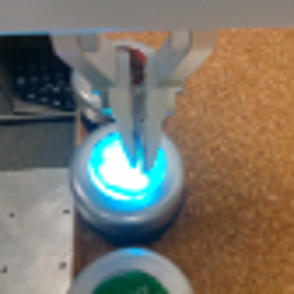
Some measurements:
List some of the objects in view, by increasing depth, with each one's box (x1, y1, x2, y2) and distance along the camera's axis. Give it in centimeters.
glowing blue push button: [88, 133, 168, 206]; 20.6 cm
perforated metal plate: [0, 168, 74, 294]; 71.1 cm

